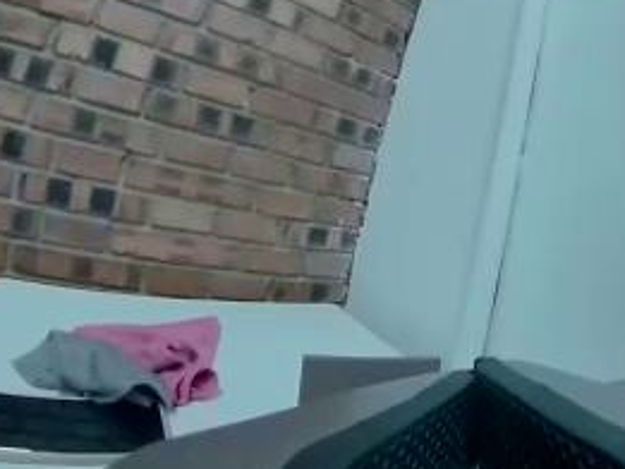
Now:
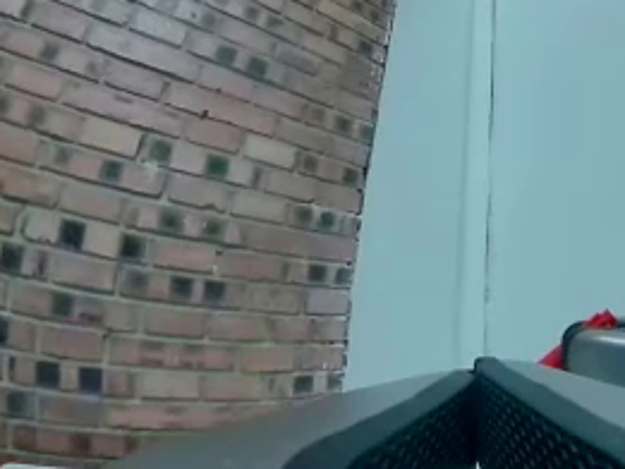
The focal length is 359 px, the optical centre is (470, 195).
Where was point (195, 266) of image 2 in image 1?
[225, 99]
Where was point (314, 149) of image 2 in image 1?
[359, 4]
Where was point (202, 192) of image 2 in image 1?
[242, 26]
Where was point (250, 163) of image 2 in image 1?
[293, 6]
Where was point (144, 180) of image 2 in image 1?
[186, 7]
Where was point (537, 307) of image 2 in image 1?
[575, 160]
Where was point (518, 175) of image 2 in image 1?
[572, 35]
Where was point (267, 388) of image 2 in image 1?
[281, 234]
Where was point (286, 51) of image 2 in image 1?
out of view
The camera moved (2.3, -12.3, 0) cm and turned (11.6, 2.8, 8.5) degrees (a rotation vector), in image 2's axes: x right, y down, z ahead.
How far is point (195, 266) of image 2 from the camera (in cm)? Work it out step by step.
Match in image 1: (225, 99)
Lens distortion: too large to triangulate
Estimated depth: about 56.8 cm
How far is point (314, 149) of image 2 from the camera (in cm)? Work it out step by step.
Match in image 1: (359, 4)
Lens distortion: too large to triangulate
Estimated depth: about 78.5 cm
